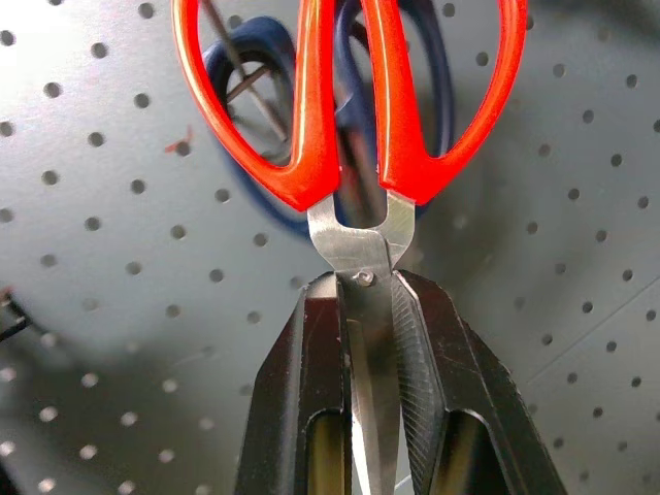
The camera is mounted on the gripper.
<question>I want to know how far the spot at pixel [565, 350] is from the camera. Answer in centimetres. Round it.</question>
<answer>Roughly 22 cm.</answer>
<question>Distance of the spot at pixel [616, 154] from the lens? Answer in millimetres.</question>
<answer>Somewhere near 198 mm.</answer>
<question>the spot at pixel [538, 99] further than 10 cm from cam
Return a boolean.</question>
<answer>True</answer>
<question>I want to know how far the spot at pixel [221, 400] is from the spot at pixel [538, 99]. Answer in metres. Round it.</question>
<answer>~0.21 m</answer>
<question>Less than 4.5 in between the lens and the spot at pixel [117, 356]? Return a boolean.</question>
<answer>False</answer>
